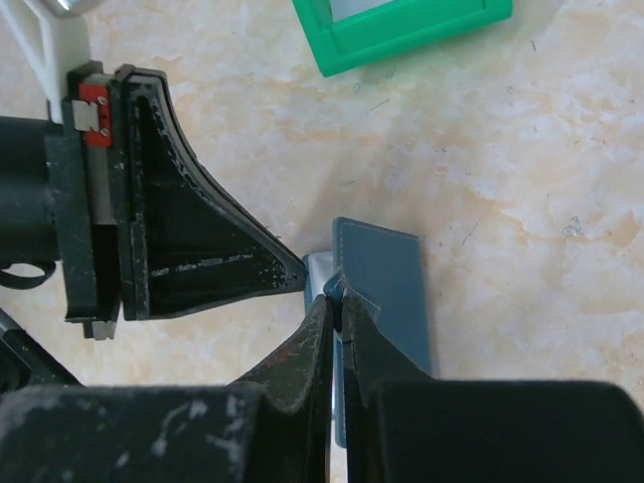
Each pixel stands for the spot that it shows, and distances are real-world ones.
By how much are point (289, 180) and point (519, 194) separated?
15.2cm

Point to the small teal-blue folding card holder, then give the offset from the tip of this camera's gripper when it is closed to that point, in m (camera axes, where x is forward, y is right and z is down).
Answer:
[385,287], offset (0.092, 0.029, 0.004)

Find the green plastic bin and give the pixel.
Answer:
(400, 35)

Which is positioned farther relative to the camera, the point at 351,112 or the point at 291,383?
the point at 351,112

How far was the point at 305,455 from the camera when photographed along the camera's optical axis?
5.5 cm

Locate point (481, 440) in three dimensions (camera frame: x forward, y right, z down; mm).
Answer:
(30, 12, 14)

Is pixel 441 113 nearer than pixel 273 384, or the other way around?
pixel 273 384

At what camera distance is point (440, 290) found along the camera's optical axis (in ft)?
0.850

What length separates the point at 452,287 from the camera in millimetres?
257

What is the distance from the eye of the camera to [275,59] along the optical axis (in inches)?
12.95

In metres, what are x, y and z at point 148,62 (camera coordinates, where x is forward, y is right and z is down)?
(0.374, -0.144, -0.149)

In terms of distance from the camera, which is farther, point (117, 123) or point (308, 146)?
point (308, 146)

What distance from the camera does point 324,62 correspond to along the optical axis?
273 mm

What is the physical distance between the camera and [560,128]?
0.815 ft

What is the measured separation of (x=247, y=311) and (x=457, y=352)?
0.142m

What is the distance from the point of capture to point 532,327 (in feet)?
0.777

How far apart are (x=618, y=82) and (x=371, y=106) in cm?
14.9

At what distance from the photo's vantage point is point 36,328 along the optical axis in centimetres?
37.0

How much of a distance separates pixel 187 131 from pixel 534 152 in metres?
0.252
